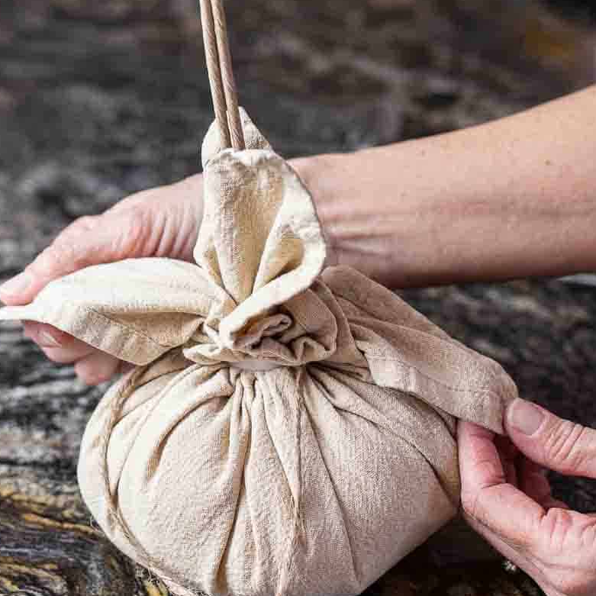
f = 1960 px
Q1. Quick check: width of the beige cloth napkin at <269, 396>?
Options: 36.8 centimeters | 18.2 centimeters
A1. 18.2 centimeters

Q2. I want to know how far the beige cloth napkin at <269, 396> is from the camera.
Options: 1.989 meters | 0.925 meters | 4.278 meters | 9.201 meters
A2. 0.925 meters

